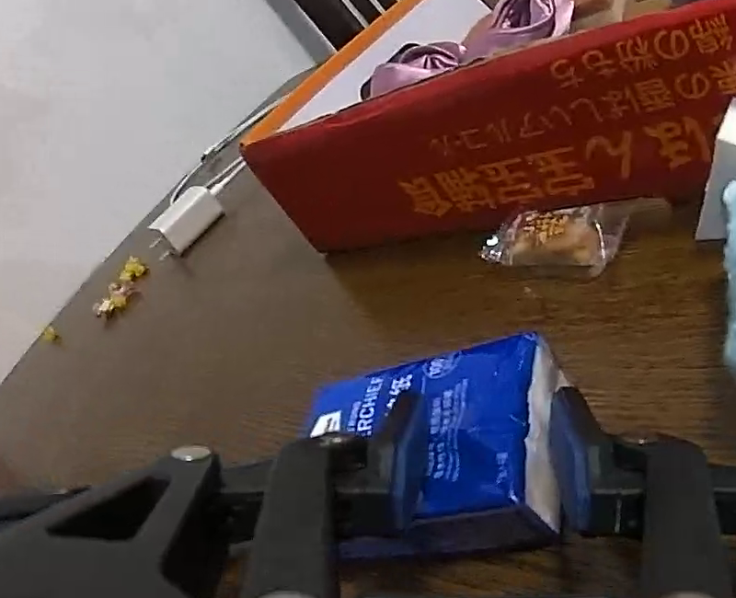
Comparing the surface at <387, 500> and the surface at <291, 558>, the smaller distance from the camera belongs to the surface at <291, 558>.
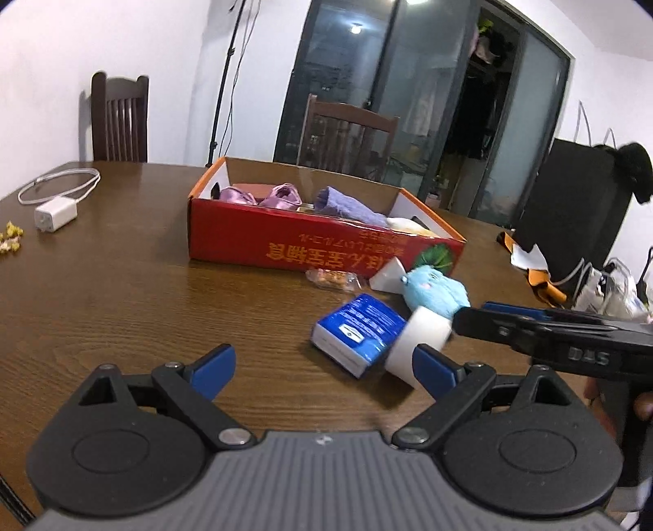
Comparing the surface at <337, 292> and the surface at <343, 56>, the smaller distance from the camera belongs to the surface at <337, 292>.
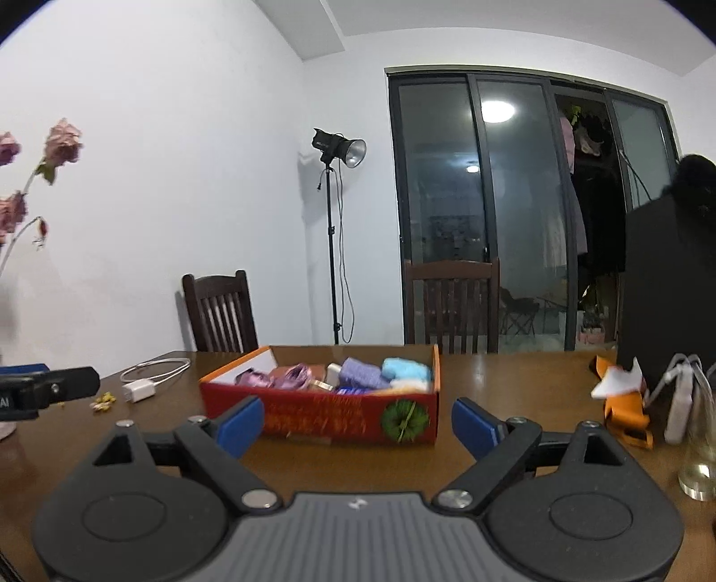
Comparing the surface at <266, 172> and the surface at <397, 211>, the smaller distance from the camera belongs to the surface at <266, 172>.
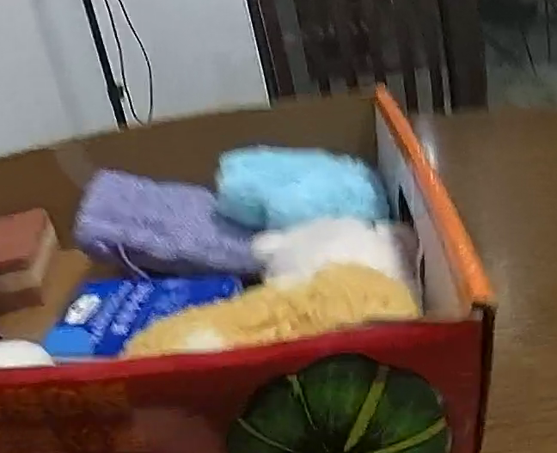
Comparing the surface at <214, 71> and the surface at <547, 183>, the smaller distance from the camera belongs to the surface at <547, 183>.
